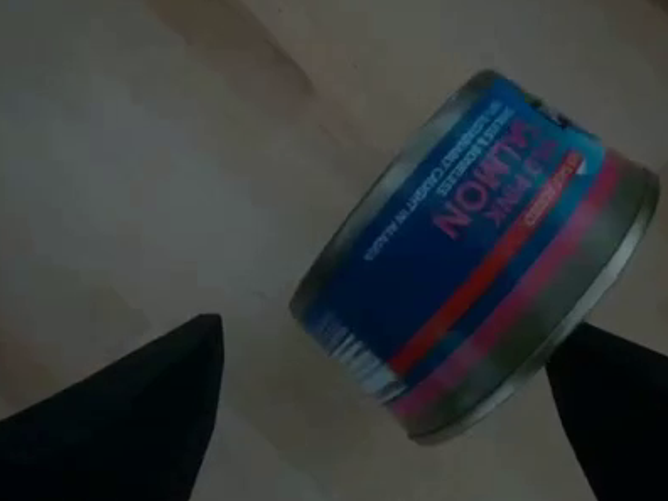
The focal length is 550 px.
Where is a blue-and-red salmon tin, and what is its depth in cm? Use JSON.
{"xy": [478, 252], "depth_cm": 8.2}
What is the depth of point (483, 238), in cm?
8.2
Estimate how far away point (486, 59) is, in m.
0.186
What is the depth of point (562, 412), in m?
0.099
